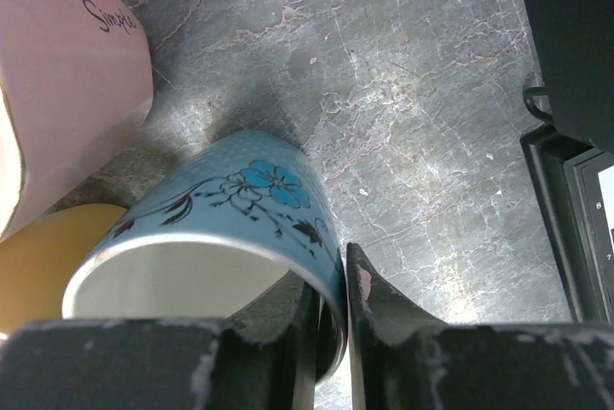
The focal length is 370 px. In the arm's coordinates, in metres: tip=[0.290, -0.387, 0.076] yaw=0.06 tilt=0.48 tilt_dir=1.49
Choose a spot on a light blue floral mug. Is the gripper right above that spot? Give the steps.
Light blue floral mug: at (229, 226)
Spot straight below the gripper: (332, 252)
Offset right in the image ≈ -0.029 m
Offset up in the image ≈ 0.035 m
Image right, in the arm's axes = (cos(yaw), sin(yaw)) = (cos(0.06), sin(0.06)) = (0.998, 0.060)
Image up, in the arm's axes = (-sin(yaw), cos(yaw)) = (-0.060, 0.998)
Move = offset right × image right + offset up × image up = -0.029 × (0.998, 0.060) + 0.035 × (-0.060, 0.998) = (-0.031, 0.033) m
Target = tip + move = (0.290, -0.387) + (-0.031, 0.033) = (0.259, -0.354) m
Length of the move = √((-0.031)² + 0.033²) = 0.045 m
Lined up (within 0.02 m)? 0.045 ≥ 0.02, so no
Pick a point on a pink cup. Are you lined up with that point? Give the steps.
Pink cup: at (61, 84)
Spot straight below the gripper: (332, 252)
Offset right in the image ≈ -0.067 m
Offset up in the image ≈ 0.069 m
Image right, in the arm's axes = (cos(yaw), sin(yaw)) = (cos(0.06), sin(0.06)) = (0.998, 0.060)
Image up, in the arm's axes = (-sin(yaw), cos(yaw)) = (-0.060, 0.998)
Move = offset right × image right + offset up × image up = -0.067 × (0.998, 0.060) + 0.069 × (-0.060, 0.998) = (-0.071, 0.065) m
Target = tip + move = (0.290, -0.387) + (-0.071, 0.065) = (0.219, -0.322) m
Length of the move = √((-0.071)² + 0.065²) = 0.096 m
Lined up (within 0.02 m)? 0.096 ≥ 0.02, so no
